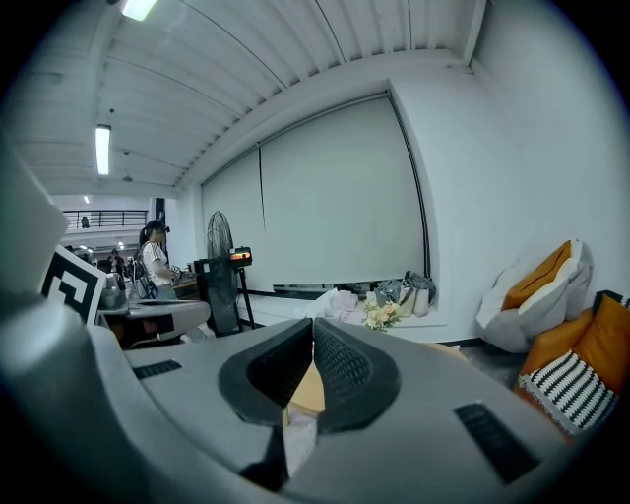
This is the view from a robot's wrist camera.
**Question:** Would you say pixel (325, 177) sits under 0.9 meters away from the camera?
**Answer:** No

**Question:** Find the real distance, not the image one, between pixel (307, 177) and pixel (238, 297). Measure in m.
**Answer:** Around 1.72 meters

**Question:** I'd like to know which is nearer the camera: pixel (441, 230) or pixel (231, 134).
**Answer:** Pixel (441, 230)

